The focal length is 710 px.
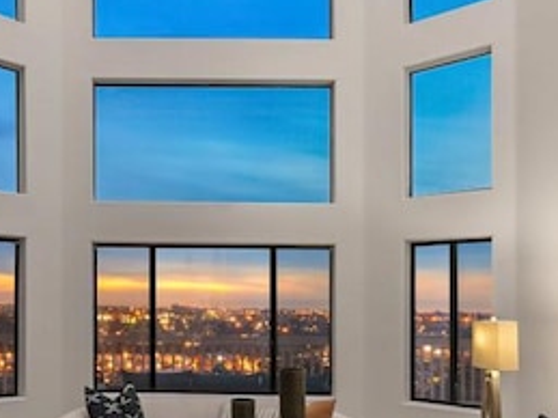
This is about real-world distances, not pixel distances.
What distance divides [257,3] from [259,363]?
3.71m

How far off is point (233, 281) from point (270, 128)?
64.2 inches

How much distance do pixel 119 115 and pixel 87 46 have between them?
0.73m

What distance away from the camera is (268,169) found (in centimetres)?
746

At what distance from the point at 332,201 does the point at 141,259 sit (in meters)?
2.02

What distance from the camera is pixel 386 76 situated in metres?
7.19

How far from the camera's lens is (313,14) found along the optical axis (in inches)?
300

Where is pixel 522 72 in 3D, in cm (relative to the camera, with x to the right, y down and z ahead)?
(199, -110, 633)

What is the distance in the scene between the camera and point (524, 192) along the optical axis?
622 centimetres

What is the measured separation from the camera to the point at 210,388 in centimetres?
716

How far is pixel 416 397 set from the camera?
673cm

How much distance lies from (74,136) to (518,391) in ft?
15.6

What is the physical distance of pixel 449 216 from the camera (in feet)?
21.9

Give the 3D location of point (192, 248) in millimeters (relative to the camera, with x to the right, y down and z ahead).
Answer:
(-892, 416, 7152)

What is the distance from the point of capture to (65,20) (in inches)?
284

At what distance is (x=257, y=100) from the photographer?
7.57 m

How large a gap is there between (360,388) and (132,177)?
3157mm

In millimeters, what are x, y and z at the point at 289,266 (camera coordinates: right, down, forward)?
(89, 596, 7238)
